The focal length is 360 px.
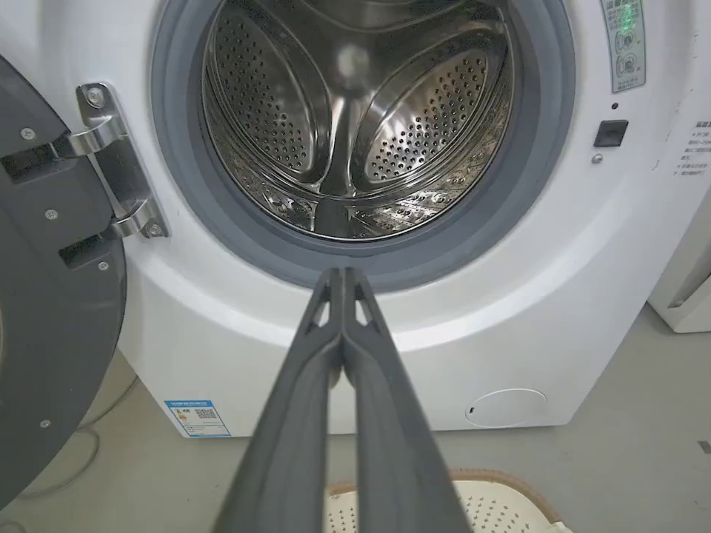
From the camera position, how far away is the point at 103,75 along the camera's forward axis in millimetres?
266

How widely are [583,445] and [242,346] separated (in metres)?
0.544

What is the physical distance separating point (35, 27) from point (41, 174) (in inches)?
3.91

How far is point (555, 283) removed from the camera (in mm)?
379

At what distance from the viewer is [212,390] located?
49.3 centimetres

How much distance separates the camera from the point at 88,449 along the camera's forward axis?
60.9 cm

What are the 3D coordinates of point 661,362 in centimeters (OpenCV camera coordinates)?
(58.0, 18.2, 68.3)

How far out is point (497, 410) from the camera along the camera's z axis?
536 millimetres

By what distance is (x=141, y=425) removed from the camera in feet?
2.099

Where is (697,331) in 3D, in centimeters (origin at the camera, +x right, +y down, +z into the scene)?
(67.9, 12.9, 71.0)

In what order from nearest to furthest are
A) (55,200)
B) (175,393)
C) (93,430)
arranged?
1. (55,200)
2. (175,393)
3. (93,430)

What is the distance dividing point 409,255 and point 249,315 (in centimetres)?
19.7

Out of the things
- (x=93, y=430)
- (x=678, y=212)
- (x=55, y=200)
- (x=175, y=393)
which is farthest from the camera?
(x=93, y=430)

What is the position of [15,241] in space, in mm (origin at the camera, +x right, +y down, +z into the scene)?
(-240, -17, 246)

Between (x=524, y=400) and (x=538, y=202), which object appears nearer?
(x=538, y=202)

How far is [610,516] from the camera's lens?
49.3cm

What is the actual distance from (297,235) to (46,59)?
277mm

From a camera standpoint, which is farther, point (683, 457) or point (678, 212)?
point (683, 457)

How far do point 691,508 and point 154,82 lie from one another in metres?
0.816

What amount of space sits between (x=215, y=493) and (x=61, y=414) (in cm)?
30.9

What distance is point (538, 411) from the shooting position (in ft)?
1.773

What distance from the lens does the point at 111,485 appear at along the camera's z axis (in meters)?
0.562
